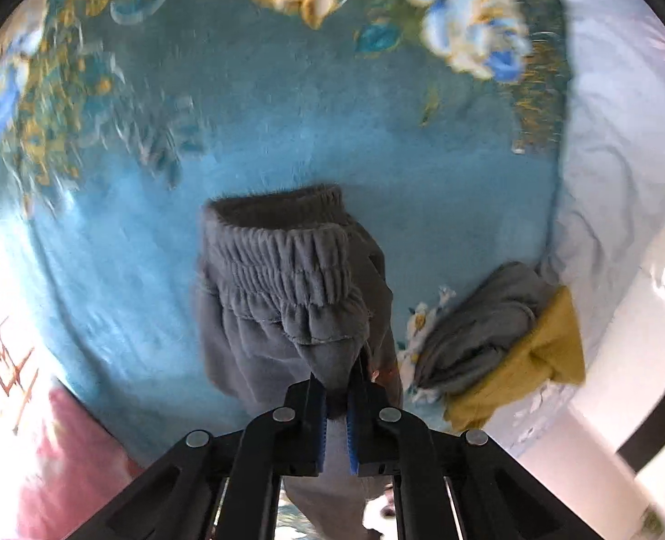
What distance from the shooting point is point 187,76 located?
15.6 cm

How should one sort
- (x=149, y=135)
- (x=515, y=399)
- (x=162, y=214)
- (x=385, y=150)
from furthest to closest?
(x=515, y=399) → (x=385, y=150) → (x=162, y=214) → (x=149, y=135)

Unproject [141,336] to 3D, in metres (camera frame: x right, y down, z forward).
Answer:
(-0.193, 0.065, 0.230)

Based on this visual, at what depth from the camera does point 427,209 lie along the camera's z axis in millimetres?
275

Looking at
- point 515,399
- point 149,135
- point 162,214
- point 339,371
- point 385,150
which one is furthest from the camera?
point 515,399

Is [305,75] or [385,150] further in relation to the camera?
[385,150]

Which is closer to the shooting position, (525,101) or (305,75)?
(305,75)

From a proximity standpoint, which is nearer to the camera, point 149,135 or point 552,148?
point 149,135

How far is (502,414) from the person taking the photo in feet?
1.758

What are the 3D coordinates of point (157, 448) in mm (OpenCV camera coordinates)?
(-254, 256, 287)

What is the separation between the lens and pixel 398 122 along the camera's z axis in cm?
22.6

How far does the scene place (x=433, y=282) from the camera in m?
0.320

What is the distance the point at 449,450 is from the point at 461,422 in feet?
1.501

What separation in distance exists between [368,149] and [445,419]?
47.5 centimetres

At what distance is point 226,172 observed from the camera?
201mm

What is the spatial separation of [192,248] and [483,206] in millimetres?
315

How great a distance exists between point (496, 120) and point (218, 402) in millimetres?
469

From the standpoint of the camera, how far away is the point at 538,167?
299 mm

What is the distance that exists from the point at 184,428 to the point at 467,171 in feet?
1.538

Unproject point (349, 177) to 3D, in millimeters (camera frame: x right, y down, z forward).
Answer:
(15, -80, 236)

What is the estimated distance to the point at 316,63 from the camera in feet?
0.602

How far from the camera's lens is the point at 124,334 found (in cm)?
22.2

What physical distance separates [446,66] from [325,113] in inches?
5.64
